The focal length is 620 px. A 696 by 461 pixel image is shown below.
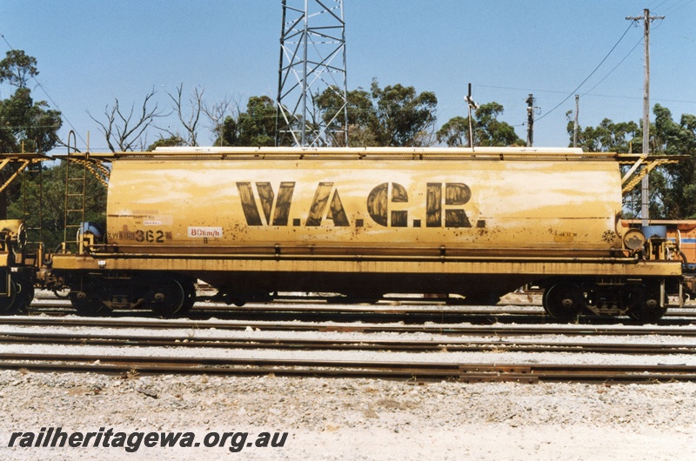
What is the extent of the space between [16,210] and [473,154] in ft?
96.1

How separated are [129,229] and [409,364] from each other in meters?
8.34

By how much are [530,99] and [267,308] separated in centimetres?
2265

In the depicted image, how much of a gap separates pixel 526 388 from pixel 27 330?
9.80 metres

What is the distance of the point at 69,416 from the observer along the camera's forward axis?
6.93 m

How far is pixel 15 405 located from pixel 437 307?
38.3ft

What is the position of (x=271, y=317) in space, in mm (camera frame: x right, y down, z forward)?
(-1788, 2034, 14547)

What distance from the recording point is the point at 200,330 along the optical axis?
1250cm

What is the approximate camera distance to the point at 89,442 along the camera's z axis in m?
6.14

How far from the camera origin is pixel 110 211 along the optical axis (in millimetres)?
14359

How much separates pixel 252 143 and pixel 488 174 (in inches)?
1409

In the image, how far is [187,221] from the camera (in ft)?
46.6

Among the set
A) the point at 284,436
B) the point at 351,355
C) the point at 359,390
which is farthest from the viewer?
the point at 351,355

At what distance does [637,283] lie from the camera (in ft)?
45.0

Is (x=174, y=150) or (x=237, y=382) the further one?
(x=174, y=150)

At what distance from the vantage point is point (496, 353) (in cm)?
1035

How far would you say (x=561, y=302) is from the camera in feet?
45.6

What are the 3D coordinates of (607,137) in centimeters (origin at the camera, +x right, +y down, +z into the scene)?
(2474, -883, 5900)

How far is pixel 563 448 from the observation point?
6000 mm

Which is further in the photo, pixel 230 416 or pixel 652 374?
pixel 652 374

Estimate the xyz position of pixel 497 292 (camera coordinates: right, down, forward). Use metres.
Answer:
(3.44, 1.43, 14.27)

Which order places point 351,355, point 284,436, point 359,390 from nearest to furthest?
point 284,436 < point 359,390 < point 351,355

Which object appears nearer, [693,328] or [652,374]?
[652,374]
